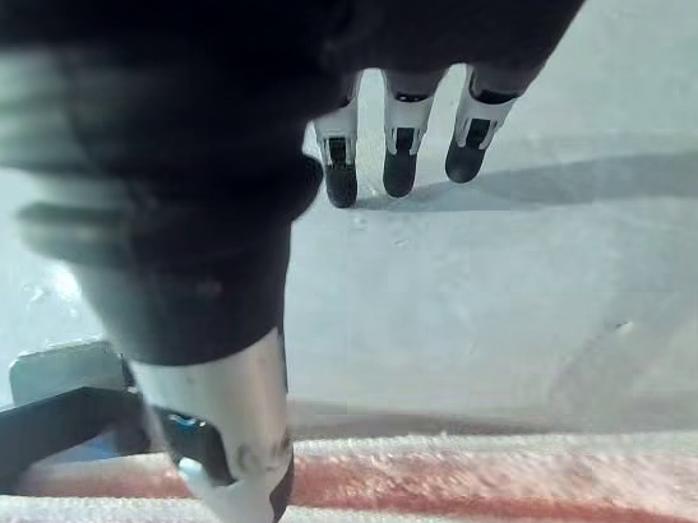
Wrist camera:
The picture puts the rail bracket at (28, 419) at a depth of 15.0 centimetres.
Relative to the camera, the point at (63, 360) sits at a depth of 17.5 centimetres.
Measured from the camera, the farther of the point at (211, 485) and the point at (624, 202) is the point at (624, 202).
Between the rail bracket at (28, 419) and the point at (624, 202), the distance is 27.3 centimetres.
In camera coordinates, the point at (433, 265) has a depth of 18.0 centimetres.
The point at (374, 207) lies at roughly 18.5 centimetres from the camera.
